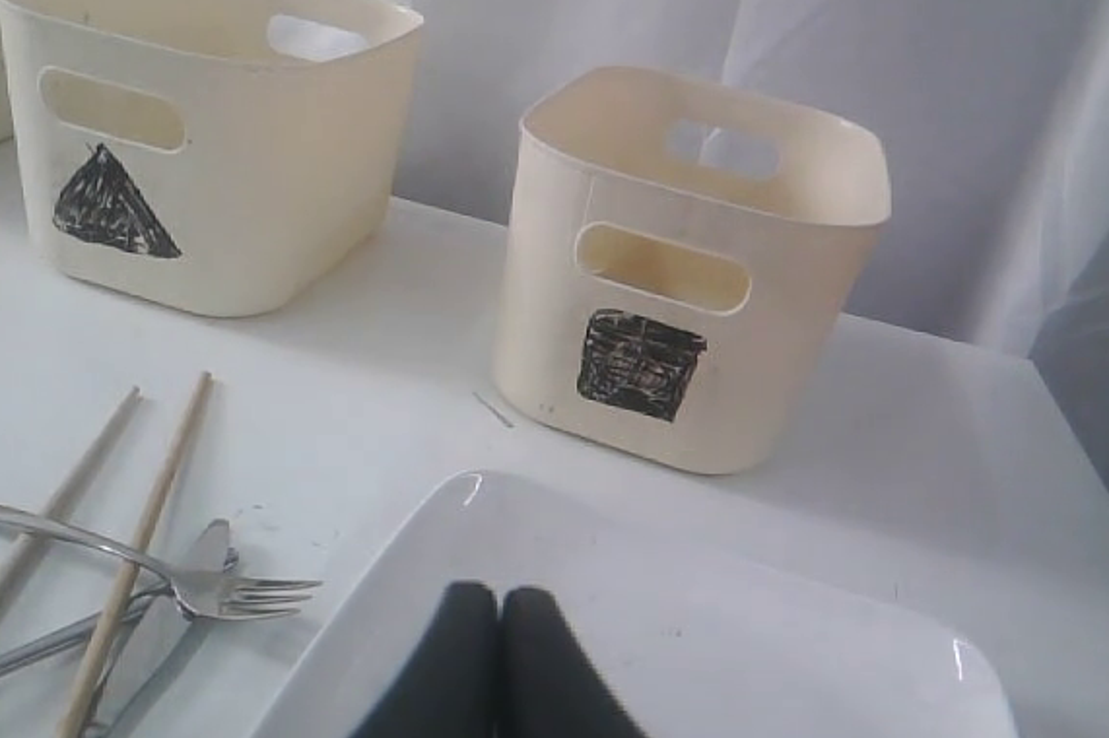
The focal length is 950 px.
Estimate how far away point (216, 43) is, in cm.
66.9
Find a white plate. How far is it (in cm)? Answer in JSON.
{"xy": [838, 717], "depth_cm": 34.6}
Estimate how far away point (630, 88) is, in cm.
60.8
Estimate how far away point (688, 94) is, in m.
0.614
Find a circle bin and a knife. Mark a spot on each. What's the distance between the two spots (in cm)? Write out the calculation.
Circle bin: at (655, 323), depth: about 42.7 cm
Knife: at (138, 657), depth: about 32.6 cm
Gap in the image plane: about 22.6 cm
Depth gap = 42.7 - 32.6 = 10.1 cm
Straight-line distance = sqrt(gap in the image plane^2 + depth gap^2) = sqrt(22.6^2 + 10.1^2) = 24.8 cm
